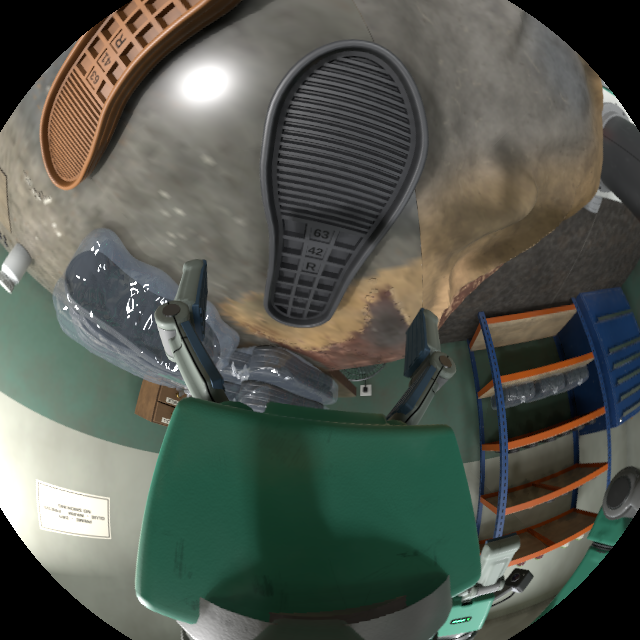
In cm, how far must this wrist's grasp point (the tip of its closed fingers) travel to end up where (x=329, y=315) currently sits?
12.5

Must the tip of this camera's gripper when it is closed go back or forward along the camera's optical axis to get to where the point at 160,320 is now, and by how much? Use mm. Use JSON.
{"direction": "back", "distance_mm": 58}

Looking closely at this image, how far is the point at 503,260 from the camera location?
229 mm

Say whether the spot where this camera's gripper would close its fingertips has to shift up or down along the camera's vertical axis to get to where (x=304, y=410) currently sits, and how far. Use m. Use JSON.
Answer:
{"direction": "down", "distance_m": 0.034}

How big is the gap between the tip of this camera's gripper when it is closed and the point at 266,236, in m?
0.107

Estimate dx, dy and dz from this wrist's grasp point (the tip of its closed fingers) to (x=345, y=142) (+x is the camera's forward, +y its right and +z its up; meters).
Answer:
(-0.017, 0.018, 0.099)

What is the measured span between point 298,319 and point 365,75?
0.256m

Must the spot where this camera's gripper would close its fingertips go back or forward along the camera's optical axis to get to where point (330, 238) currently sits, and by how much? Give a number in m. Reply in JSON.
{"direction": "forward", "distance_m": 0.050}

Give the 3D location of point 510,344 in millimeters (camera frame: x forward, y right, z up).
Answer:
(1297, 1492, -192)

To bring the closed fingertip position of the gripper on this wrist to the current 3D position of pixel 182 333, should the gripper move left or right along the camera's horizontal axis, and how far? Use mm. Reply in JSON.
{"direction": "left", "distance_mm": 46}

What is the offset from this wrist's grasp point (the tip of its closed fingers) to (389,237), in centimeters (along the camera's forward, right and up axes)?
(5.9, 6.5, 6.2)

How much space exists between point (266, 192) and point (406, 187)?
9.4 centimetres

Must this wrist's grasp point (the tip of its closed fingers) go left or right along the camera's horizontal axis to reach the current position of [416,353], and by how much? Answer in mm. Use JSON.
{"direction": "right", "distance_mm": 51}

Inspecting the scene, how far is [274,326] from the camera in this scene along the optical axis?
347 mm

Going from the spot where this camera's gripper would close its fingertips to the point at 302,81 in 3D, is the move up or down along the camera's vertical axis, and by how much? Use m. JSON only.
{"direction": "up", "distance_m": 0.121}

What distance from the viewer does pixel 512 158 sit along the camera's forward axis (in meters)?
0.119

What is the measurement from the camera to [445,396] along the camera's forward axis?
1.359 meters

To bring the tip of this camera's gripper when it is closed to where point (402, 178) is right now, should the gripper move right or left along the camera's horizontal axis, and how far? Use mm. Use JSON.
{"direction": "right", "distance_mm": 58}

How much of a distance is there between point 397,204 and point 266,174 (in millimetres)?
90

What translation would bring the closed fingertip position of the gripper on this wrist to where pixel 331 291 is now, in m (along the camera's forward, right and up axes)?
(0.104, 0.014, 0.017)
